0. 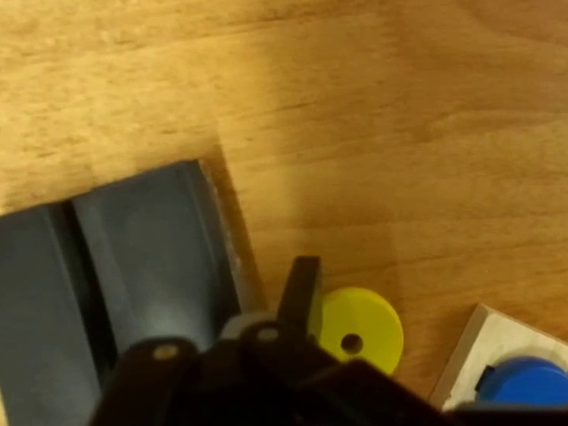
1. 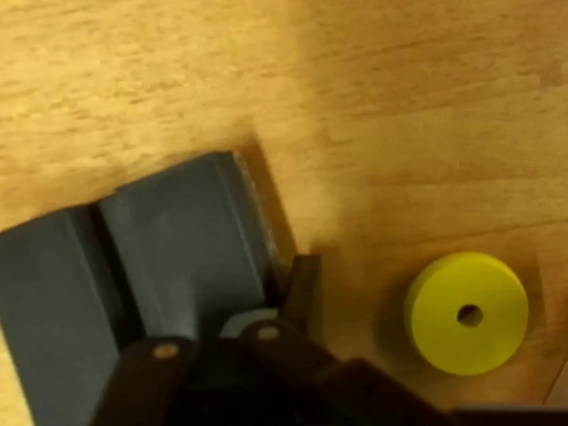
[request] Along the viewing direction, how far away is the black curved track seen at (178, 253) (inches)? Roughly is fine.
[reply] It's roughly 6 inches from the lens.
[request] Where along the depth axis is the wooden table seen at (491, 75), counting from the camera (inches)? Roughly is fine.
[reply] Roughly 6 inches.
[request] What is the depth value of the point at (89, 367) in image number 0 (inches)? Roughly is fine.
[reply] Around 6 inches.
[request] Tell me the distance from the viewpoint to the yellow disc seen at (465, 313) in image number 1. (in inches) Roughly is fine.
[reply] That's 7 inches.
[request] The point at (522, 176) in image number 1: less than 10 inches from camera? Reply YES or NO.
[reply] YES.
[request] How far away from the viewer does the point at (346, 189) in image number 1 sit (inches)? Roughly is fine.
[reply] 7 inches.
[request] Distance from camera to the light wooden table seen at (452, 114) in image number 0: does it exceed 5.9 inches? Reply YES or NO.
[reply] YES.
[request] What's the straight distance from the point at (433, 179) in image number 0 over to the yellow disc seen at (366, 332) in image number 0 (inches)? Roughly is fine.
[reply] 2 inches or so.
